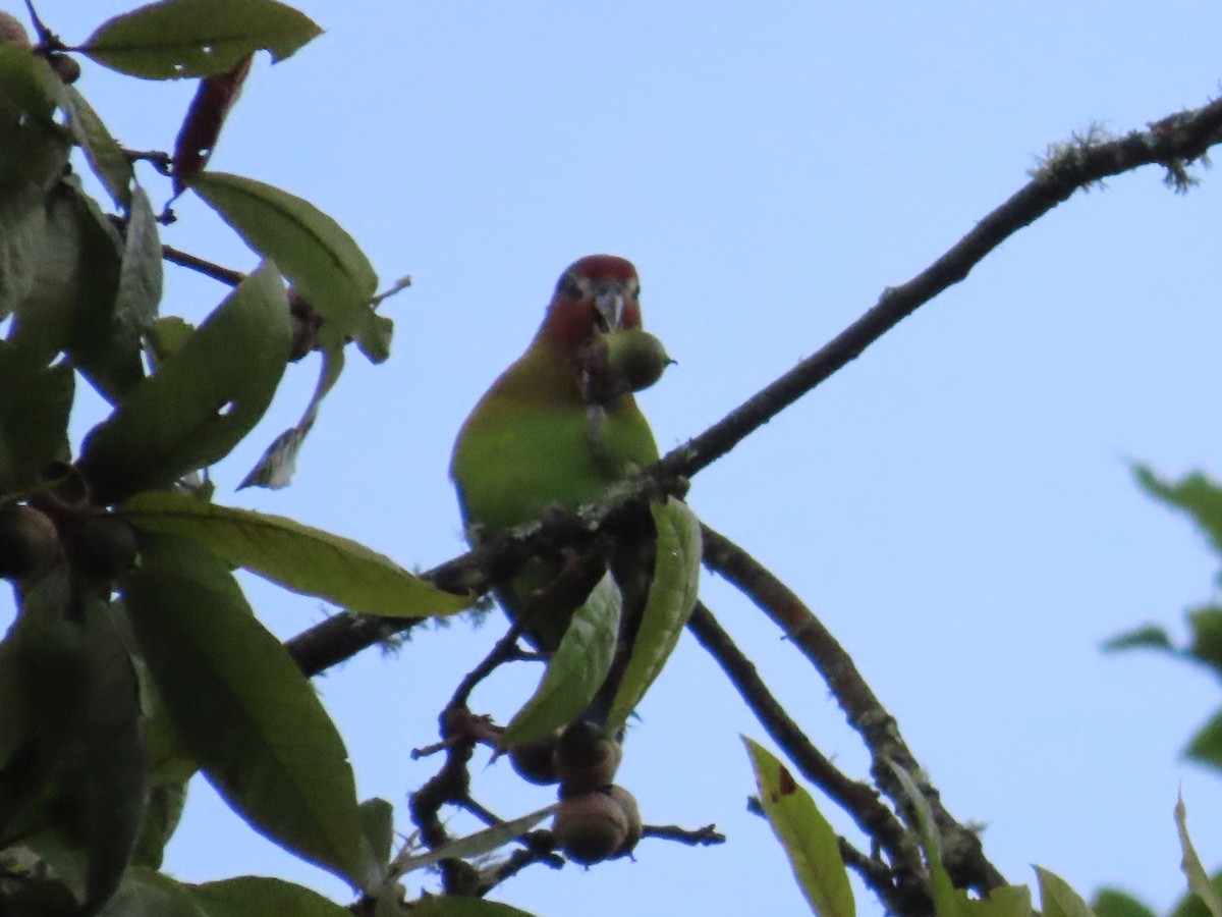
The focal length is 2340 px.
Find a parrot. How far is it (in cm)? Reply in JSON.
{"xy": [567, 438], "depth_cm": 73.8}
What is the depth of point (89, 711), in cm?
35.2
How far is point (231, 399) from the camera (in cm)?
35.7
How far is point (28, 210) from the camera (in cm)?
37.5
